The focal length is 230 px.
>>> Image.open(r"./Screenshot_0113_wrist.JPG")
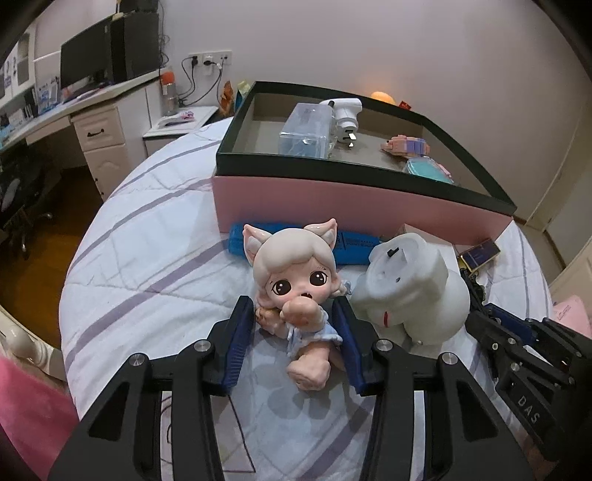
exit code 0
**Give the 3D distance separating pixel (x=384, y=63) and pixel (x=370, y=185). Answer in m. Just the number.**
1.315

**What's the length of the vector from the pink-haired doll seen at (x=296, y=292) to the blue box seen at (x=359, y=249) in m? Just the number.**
0.068

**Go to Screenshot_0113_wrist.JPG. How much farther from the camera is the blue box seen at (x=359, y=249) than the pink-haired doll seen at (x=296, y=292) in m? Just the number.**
0.051

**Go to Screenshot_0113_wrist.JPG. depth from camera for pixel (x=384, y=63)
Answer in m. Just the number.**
0.887

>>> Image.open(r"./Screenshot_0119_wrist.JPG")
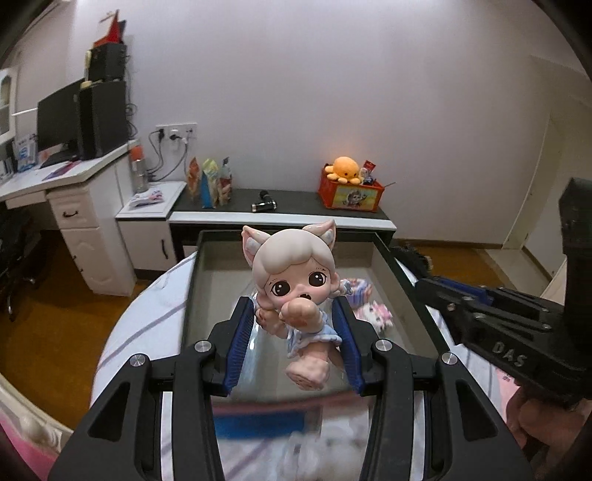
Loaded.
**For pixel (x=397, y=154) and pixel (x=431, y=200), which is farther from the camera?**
pixel (x=431, y=200)

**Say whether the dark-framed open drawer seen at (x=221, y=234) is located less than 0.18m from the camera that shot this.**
Nope.

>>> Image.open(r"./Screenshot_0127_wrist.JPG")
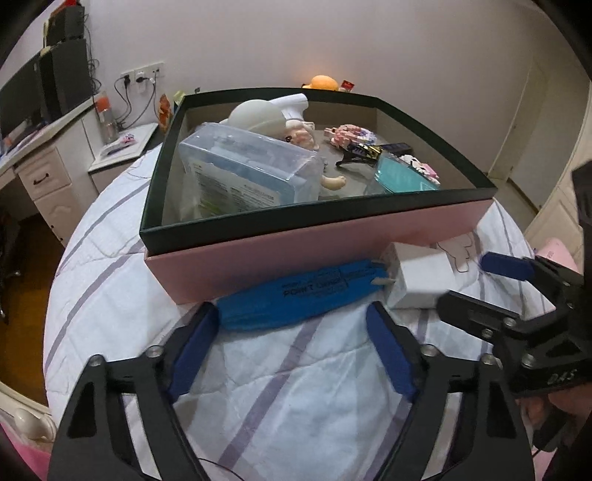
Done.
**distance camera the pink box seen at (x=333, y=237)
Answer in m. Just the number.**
0.109

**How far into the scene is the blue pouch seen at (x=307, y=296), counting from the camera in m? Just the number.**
0.118

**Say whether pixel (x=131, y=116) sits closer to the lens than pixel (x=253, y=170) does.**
Nope.

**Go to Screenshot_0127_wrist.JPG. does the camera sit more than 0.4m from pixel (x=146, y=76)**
Yep.

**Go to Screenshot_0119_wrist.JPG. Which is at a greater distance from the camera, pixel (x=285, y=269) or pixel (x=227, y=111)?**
pixel (x=227, y=111)

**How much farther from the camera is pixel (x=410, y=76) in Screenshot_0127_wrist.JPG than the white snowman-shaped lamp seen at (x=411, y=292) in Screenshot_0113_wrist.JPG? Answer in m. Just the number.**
0.984

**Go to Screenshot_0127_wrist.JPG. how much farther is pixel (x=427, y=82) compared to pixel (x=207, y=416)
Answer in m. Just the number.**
1.030

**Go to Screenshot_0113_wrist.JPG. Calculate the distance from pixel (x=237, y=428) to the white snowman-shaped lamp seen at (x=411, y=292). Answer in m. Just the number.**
0.097

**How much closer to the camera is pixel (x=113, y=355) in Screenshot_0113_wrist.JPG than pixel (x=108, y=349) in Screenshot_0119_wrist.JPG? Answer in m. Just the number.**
0.107

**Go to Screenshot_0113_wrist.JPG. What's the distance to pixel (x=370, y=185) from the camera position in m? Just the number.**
0.127

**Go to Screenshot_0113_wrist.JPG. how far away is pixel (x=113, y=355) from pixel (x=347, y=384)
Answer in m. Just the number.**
0.122

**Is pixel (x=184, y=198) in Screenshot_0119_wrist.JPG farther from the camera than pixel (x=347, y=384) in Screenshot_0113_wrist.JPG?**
Yep.

